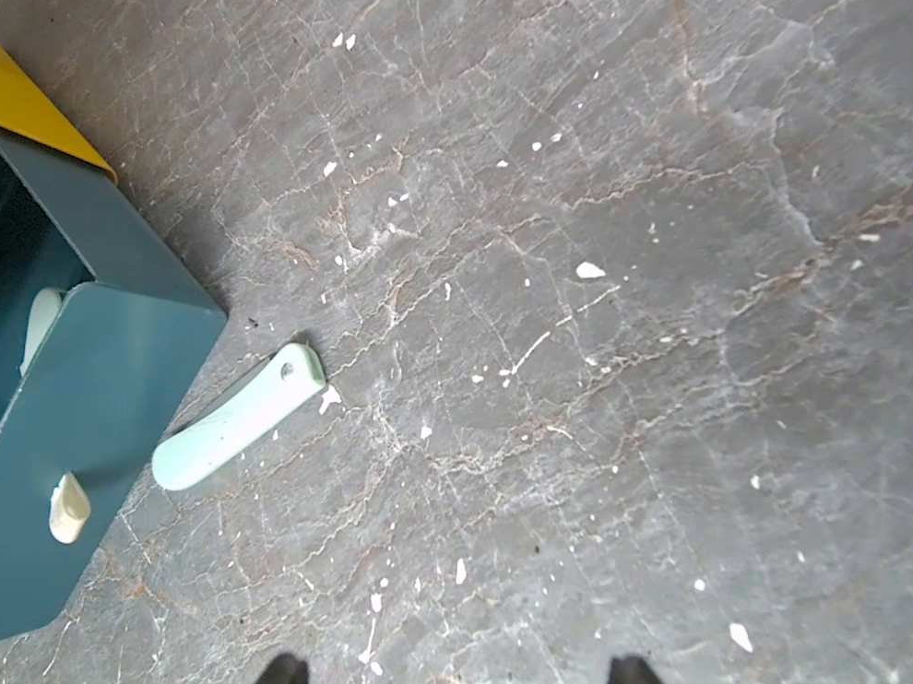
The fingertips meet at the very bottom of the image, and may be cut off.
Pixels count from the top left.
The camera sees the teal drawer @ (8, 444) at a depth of twenty-three centimetres.
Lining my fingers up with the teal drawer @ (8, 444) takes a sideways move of seventeen centimetres left.
